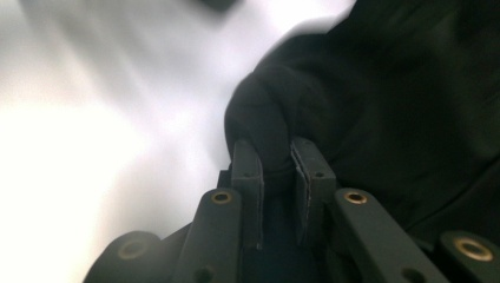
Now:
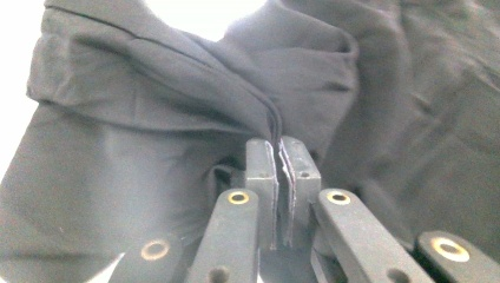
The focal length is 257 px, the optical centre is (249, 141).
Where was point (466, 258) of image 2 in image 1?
on the gripper
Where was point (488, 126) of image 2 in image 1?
out of view
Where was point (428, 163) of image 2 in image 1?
out of view
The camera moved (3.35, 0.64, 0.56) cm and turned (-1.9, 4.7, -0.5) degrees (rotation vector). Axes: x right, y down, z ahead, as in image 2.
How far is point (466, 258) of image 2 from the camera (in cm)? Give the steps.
Match in image 1: it moves with the camera, so can't triangulate
Depth ≈ 5.1 cm
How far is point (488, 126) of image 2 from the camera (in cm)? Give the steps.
Match in image 1: out of view, so can't triangulate
Depth ≈ 15.1 cm
